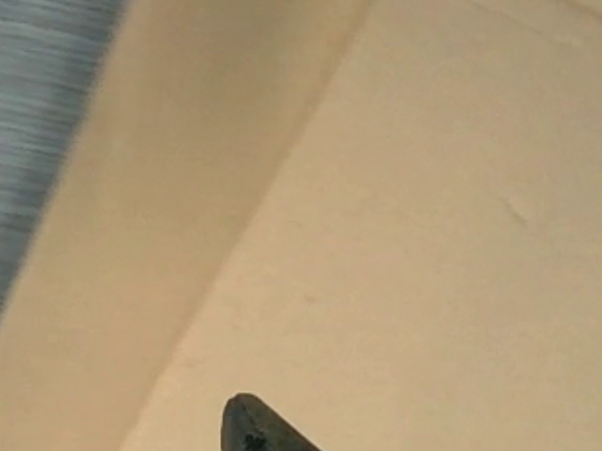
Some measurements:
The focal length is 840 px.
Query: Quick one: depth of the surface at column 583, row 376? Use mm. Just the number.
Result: 271
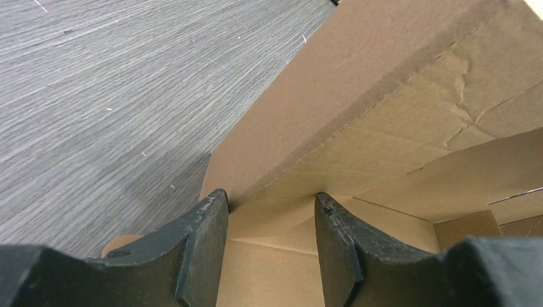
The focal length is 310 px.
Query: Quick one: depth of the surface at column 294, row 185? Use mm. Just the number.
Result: 129
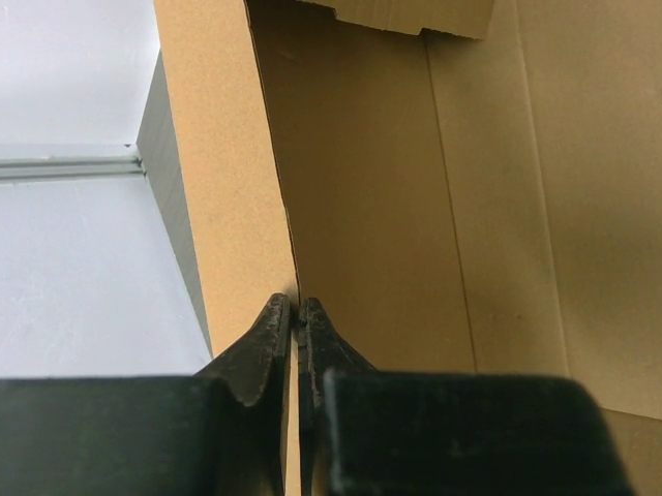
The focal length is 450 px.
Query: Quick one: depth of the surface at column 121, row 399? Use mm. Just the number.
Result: 32
